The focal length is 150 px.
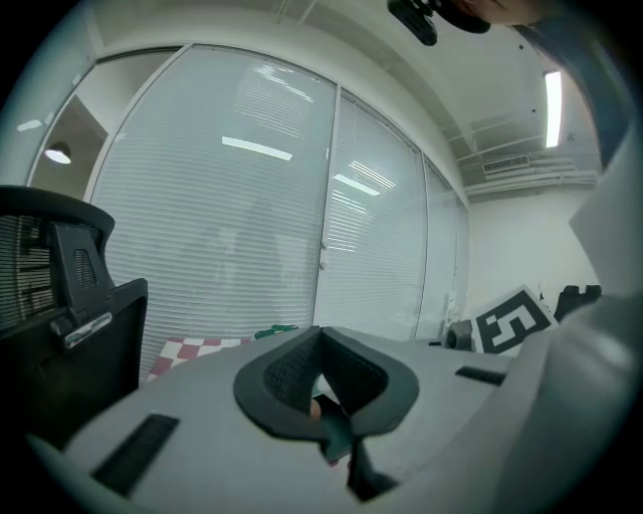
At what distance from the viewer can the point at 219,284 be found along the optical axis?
1.673 ft

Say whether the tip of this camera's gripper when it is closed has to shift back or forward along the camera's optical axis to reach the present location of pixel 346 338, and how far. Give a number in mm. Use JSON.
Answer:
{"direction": "back", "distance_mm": 28}

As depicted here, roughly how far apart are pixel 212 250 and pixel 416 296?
4.886 ft

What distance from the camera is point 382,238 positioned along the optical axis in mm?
945

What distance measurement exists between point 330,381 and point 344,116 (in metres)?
1.269

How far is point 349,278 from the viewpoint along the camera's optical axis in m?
0.809

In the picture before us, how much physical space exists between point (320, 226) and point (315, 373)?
67.6cm

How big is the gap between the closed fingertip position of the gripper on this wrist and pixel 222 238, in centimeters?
57.1

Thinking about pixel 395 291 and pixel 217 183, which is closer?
pixel 217 183

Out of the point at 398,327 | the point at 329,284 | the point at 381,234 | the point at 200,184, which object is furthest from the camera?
the point at 398,327

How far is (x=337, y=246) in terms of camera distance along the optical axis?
0.768 m

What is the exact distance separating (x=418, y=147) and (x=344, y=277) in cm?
171.1

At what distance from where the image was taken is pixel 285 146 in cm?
62.5

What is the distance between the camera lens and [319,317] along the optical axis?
718mm

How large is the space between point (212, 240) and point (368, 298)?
85.9 cm

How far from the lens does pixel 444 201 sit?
1655mm

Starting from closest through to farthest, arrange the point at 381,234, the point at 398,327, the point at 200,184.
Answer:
the point at 200,184 → the point at 381,234 → the point at 398,327

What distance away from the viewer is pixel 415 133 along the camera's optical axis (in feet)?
4.481

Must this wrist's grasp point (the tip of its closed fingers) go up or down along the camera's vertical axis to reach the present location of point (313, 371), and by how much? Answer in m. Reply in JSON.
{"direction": "down", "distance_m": 0.023}

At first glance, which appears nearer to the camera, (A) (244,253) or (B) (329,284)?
(A) (244,253)

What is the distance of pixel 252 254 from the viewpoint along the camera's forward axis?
57.3 centimetres

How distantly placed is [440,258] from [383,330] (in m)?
1.191

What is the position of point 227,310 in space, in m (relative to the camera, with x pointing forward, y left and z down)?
(0.521, 0.369, 0.219)

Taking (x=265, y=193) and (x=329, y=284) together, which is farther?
(x=329, y=284)

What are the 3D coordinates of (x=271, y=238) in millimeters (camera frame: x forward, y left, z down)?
(610, 207, -70)

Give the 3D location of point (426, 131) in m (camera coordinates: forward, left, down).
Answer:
(1.579, -1.543, -1.834)

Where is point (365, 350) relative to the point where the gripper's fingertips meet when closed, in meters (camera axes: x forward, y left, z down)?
(-0.041, -0.014, -0.004)
